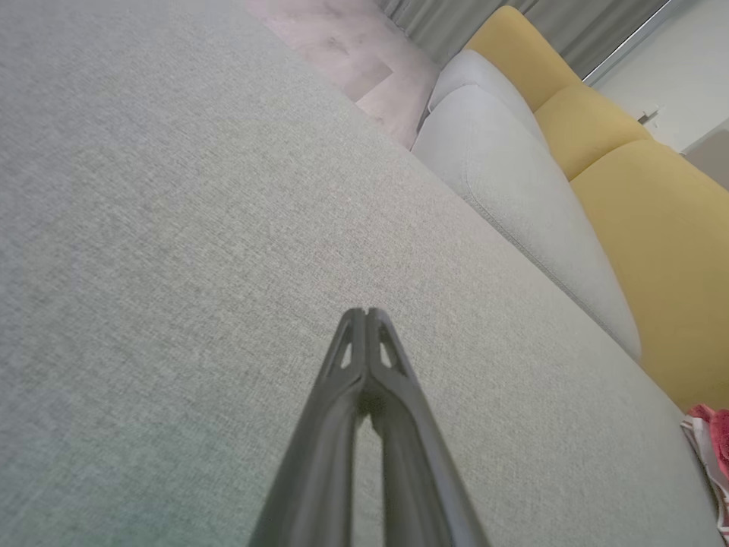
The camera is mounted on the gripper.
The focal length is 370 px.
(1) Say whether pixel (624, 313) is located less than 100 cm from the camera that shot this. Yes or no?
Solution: Yes.
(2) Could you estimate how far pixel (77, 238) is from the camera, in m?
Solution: 0.137 m.
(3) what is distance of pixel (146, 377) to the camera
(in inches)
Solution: 5.0 in.
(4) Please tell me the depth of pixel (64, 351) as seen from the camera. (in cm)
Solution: 11.7 cm.
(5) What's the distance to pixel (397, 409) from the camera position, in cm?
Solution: 7.0 cm.
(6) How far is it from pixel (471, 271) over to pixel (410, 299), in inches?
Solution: 3.8 in.
